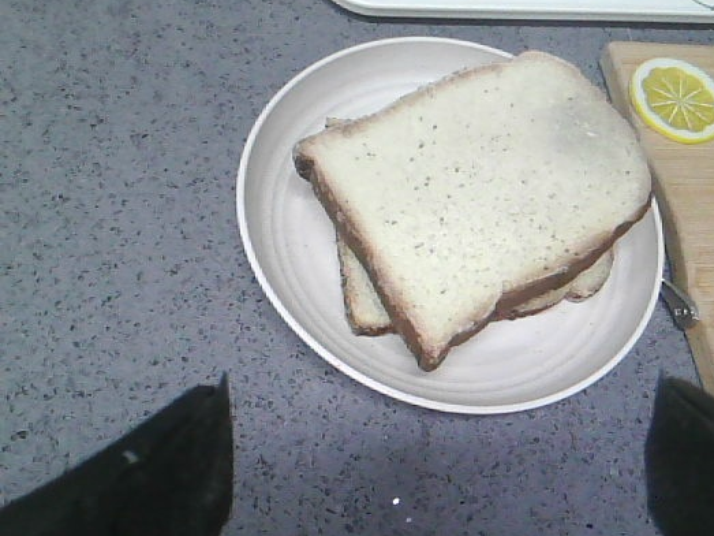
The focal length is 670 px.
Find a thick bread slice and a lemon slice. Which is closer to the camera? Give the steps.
Thick bread slice: pixel (483, 189), depth ≈ 28.4 cm
Lemon slice: pixel (677, 100), depth ≈ 38.5 cm
Comparison: 28.4 < 38.5
Closer: thick bread slice
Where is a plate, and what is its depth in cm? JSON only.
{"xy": [533, 361], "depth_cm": 30.0}
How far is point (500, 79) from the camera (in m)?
0.307
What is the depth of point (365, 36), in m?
0.378
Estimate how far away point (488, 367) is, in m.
0.296
